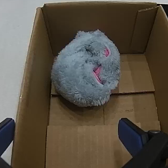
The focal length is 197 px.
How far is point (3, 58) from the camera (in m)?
0.333
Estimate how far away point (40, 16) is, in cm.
22.6
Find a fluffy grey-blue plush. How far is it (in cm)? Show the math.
Location: (86, 73)
Opposite edges: (64, 98), (113, 43)
Size in the image = √((113 - 64)² + (98 - 43)²) = 74 px
Physical size ≈ 8.4 cm
Distance from the camera = focal length · physical size / size in the image = 197 · 8.4 / 74 = 22.4 cm
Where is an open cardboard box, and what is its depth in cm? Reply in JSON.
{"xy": [161, 62], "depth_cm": 22.2}
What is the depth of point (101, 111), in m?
0.244
